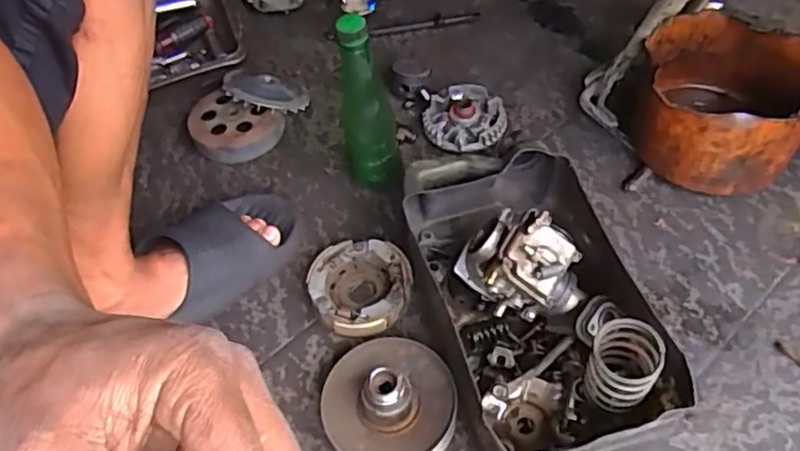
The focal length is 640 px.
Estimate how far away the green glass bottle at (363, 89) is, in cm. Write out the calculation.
Edges: (361, 15), (372, 186)
True size: about 18.2 cm
Apparent size = sqrt((372 - 361)^2 + (186 - 15)^2) = 171 px
Depth = focal length * true size / apparent size = 640 * 18.2 / 171 = 68.1 cm
